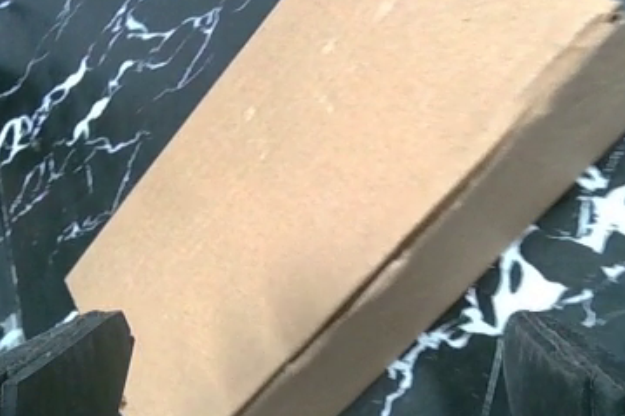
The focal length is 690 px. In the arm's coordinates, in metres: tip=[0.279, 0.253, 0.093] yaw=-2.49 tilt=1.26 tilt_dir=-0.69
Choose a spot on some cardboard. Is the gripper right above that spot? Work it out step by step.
Cardboard: at (439, 77)
Where the gripper would land: (463, 363)
Error right in the image ≈ 0.024 m (as if seen from straight overhead; perspective puts the point's pixel left of the landing spot)
Error up in the image ≈ 0.064 m
Image right, in the arm's axes = (cos(yaw), sin(yaw)) = (cos(-2.49), sin(-2.49)) = (-0.795, -0.606)
Image up, in the arm's axes = (-sin(yaw), cos(yaw)) = (0.606, -0.795)
Move = error right · image right + error up · image up = 0.024 · (-0.795, -0.606) + 0.064 · (0.606, -0.795) = (0.020, -0.065) m
New position = tip + move = (0.279, 0.253) + (0.020, -0.065) = (0.299, 0.188) m
Distance to move = √(0.020² + (-0.065)²) = 0.068 m
Lined up (within 0.02 m)? 0.068 ≥ 0.02, so no
